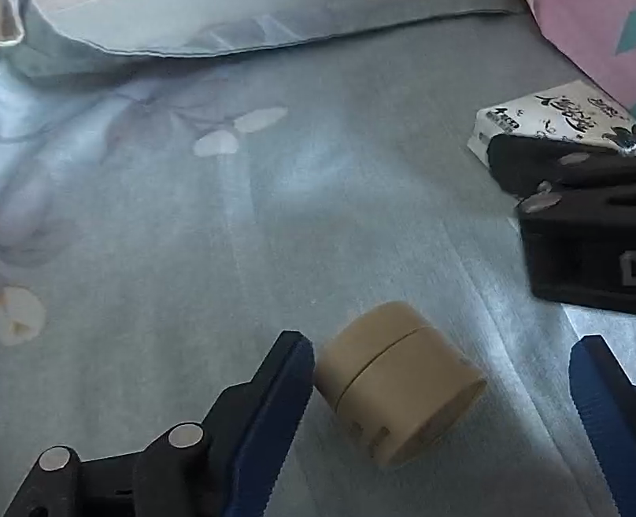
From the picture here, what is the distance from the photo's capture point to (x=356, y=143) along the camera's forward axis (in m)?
0.21

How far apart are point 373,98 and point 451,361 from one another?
15.4 centimetres

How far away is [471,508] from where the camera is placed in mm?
112

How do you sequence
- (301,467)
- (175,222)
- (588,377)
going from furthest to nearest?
(175,222), (301,467), (588,377)

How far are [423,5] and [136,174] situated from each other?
0.20 metres

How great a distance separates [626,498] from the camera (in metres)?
0.07

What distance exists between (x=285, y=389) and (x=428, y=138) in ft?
0.47

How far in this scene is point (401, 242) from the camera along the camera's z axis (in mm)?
171

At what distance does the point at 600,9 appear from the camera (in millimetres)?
200

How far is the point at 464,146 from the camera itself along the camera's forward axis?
200 millimetres

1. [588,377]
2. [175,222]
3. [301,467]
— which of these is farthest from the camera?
[175,222]

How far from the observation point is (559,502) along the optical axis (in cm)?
10.9

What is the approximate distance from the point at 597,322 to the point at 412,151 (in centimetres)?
10.5

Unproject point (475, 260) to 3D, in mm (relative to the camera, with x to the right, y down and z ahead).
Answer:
(55, 1, 163)

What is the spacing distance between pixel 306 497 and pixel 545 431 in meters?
0.07

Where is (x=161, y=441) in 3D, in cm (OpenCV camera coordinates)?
(-3.0, 3.3, 8.2)

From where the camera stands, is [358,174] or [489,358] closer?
[489,358]

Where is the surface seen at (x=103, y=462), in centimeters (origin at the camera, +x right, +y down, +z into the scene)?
(-4.4, 3.9, 8.3)

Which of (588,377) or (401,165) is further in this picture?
(401,165)

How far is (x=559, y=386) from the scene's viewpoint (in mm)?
130

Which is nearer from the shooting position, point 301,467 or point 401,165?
point 301,467

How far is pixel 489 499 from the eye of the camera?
0.371 ft

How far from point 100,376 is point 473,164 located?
165 millimetres
